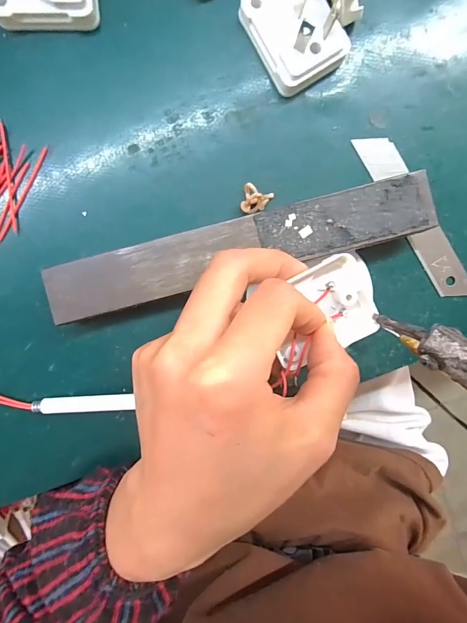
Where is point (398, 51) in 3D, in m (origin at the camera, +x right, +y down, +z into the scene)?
(0.084, -0.133, 0.186)

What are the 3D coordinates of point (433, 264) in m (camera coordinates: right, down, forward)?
(0.108, -0.025, 0.197)

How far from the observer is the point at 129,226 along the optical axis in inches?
7.39

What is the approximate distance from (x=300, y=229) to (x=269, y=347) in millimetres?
74

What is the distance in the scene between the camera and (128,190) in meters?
0.18

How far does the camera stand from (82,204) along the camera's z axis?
0.19 meters

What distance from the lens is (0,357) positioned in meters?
0.20

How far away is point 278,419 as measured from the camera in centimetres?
12.2

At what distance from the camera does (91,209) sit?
186mm

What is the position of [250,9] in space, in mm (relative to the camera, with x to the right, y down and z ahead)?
(8, -142, 171)

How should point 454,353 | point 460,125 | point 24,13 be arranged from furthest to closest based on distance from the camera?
point 460,125 > point 24,13 > point 454,353

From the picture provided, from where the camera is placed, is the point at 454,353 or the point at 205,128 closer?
the point at 454,353

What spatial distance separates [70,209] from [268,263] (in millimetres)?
108

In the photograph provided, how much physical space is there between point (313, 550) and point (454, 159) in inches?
12.03

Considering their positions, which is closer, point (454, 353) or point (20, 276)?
point (454, 353)

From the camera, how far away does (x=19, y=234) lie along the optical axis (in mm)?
186

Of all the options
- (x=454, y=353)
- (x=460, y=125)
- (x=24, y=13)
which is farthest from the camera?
(x=460, y=125)

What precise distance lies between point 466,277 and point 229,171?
0.14 m

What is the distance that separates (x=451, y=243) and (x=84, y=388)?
214mm

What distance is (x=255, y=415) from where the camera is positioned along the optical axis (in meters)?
0.12

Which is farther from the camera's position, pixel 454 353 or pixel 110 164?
pixel 110 164

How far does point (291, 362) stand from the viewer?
164 millimetres
